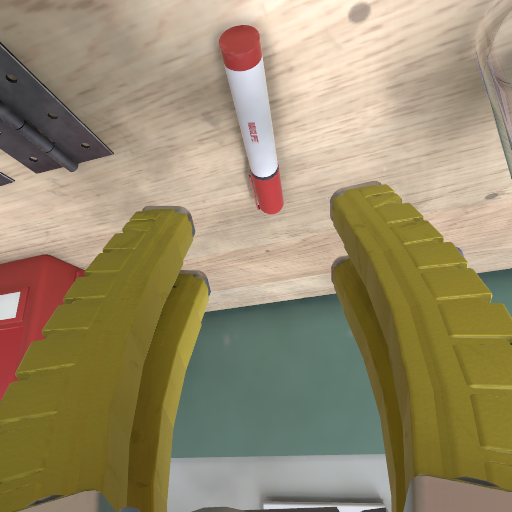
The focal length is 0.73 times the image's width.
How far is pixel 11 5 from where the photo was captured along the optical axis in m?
0.15

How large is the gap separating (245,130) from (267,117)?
13 mm

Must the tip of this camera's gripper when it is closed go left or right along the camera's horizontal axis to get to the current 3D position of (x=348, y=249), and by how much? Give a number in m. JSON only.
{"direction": "right", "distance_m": 0.026}

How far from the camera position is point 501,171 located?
0.878 ft

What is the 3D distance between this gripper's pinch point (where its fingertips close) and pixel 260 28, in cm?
9.5

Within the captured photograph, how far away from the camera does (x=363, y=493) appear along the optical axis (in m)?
0.45

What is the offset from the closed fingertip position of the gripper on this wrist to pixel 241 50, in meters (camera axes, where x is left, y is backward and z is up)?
(0.009, -0.005, 0.081)

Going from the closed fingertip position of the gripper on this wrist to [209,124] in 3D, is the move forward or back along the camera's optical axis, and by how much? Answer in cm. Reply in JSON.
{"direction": "forward", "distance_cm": 6.4}

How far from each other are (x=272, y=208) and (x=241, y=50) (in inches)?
4.86

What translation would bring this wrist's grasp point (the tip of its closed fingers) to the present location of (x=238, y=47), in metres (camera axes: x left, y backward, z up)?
(0.011, -0.006, 0.083)

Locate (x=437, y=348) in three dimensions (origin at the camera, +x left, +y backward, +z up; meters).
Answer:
(-0.035, -0.072, -0.018)

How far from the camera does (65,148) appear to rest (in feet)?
0.72

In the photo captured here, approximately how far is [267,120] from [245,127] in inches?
0.46

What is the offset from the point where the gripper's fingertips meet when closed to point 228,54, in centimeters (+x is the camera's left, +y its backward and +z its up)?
(1.5, -0.6, 8.0)

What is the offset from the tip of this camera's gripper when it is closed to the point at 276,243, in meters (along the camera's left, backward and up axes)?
(-0.016, -0.215, 0.010)

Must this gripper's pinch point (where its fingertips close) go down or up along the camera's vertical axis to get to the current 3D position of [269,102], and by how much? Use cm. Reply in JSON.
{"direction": "up", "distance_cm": 7.9}

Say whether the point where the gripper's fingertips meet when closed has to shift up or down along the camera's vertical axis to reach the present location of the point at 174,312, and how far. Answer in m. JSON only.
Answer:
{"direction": "down", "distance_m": 0.022}

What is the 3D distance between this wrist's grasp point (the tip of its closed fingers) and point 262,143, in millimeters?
81

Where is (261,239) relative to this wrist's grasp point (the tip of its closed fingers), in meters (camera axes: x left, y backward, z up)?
(-0.002, -0.205, 0.014)

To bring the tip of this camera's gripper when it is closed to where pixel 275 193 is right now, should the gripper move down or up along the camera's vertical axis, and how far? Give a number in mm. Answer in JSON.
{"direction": "up", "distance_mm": 40}
